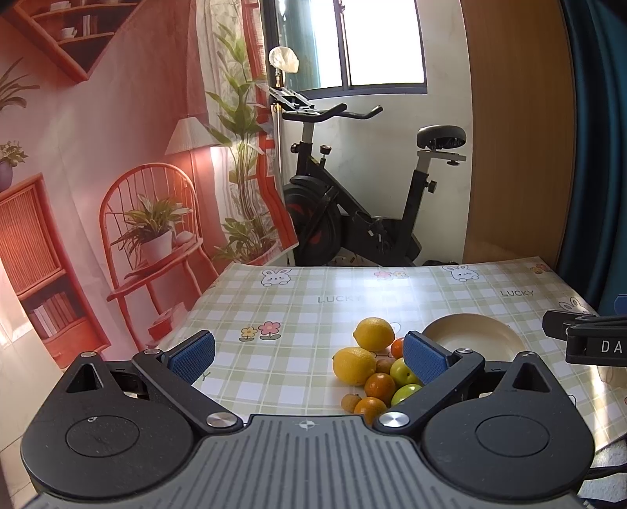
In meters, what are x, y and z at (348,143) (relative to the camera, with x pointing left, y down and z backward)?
(-0.229, -0.668, -1.518)

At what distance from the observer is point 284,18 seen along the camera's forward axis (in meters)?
1.427

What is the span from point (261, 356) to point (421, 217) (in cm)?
130.2

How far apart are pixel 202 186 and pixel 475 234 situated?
975mm

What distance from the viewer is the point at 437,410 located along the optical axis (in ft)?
0.217

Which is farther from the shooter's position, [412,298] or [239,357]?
[412,298]

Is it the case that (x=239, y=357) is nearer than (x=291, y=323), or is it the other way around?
(x=239, y=357)

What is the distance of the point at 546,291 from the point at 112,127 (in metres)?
1.261

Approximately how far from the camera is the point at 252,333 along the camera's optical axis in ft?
1.765

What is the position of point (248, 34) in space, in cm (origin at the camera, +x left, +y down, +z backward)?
(26.4, -104.3, -100.8)

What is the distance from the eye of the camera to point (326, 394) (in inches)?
15.73

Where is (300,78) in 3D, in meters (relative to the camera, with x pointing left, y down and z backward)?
(0.041, -1.182, -1.595)

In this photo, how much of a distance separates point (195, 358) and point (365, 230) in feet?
3.543

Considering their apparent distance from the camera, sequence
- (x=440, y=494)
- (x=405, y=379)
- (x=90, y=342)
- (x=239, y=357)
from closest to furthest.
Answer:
(x=440, y=494)
(x=405, y=379)
(x=239, y=357)
(x=90, y=342)

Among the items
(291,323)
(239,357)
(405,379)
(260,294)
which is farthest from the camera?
(260,294)

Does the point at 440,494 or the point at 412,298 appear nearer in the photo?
the point at 440,494

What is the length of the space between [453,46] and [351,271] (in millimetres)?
1240

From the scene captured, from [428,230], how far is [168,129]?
53.00 inches

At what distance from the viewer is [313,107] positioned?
130.5cm

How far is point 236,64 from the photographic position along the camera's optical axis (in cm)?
101.1

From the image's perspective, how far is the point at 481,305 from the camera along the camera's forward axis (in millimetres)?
529

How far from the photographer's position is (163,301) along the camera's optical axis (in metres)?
0.971

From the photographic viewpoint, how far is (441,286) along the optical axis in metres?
0.613
